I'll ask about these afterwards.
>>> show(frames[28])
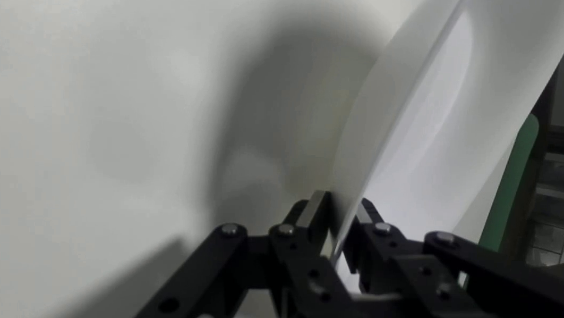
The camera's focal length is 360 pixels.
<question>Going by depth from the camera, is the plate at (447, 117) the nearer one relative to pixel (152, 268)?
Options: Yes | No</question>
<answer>No</answer>
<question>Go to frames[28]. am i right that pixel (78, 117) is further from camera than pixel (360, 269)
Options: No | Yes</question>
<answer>No</answer>
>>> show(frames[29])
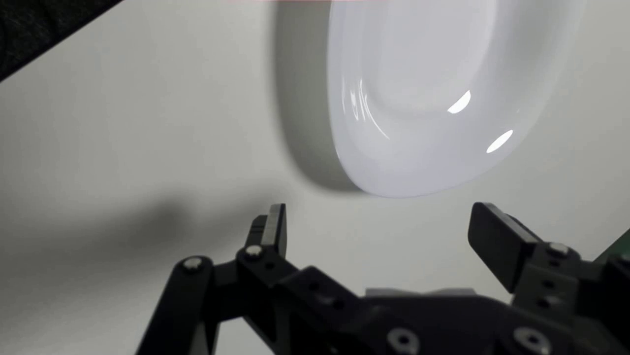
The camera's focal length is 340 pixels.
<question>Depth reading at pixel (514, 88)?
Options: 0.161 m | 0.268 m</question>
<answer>0.268 m</answer>
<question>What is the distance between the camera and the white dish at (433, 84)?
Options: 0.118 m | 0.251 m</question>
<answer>0.251 m</answer>
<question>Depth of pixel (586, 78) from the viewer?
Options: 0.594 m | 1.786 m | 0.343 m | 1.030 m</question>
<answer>0.343 m</answer>
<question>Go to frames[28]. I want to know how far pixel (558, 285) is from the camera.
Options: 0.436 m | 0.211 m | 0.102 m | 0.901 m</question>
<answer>0.102 m</answer>
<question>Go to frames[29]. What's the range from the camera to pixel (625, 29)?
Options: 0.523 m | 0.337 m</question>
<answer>0.337 m</answer>
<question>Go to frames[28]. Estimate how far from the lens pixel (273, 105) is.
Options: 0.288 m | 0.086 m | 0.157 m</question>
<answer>0.157 m</answer>
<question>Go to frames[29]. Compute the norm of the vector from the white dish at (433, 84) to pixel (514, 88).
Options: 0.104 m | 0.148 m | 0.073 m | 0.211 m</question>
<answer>0.073 m</answer>
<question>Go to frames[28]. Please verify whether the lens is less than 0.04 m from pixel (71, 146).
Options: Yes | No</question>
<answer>No</answer>
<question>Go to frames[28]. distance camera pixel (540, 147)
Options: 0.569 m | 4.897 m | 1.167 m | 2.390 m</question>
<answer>2.390 m</answer>
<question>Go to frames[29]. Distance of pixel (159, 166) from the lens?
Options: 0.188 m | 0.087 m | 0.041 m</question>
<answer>0.188 m</answer>
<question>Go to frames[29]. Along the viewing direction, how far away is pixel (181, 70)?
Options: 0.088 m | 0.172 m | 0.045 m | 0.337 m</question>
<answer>0.172 m</answer>
